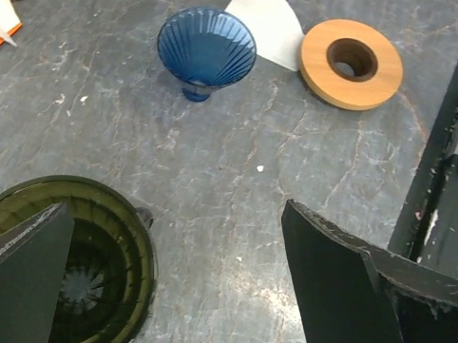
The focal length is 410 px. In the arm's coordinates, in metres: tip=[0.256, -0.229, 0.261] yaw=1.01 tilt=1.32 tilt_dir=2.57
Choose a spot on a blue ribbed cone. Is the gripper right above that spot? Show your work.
Blue ribbed cone: at (206, 46)
Spot straight below the gripper: (162, 298)
Error right in the image ≈ 0.040 m
Error up in the image ≈ 0.244 m
Image right, in the arm's axes = (cos(yaw), sin(yaw)) = (cos(1.01), sin(1.01)) = (0.532, 0.847)
Image up, in the arm's axes = (-sin(yaw), cos(yaw)) = (-0.847, 0.532)
Move = error right × image right + error up × image up = 0.040 × (0.532, 0.847) + 0.244 × (-0.847, 0.532) = (-0.185, 0.164) m
New position = tip + move = (0.256, -0.229) + (-0.185, 0.164) = (0.071, -0.065) m
Length of the move = √((-0.185)² + 0.164²) = 0.247 m
Lined up (within 0.02 m)? 0.247 ≥ 0.02, so no
